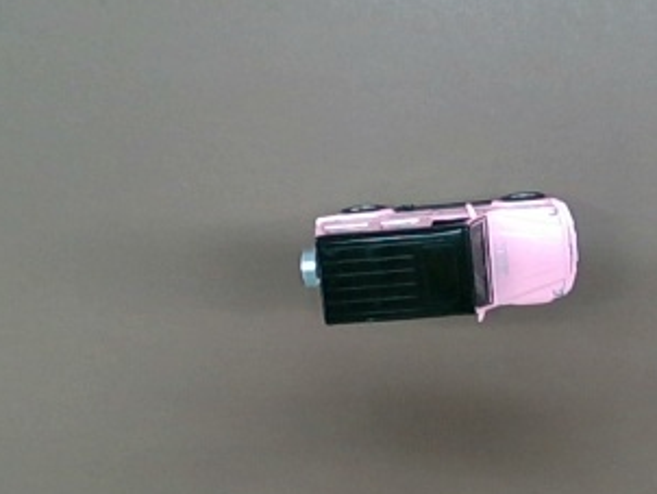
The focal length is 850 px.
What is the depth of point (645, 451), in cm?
44.7
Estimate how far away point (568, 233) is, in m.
0.403
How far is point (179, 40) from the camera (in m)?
0.415
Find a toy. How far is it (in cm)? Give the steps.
Position in the image: (470, 255)
Edge pixels: (301, 273), (578, 250)
Size in the image = √((578 - 301)² + (273 - 250)²) = 278 px
Real size ≈ 13.1 cm
Distance from the camera = focal length × real size / size in the image = 850 × 13.1 / 278 = 40.1 cm
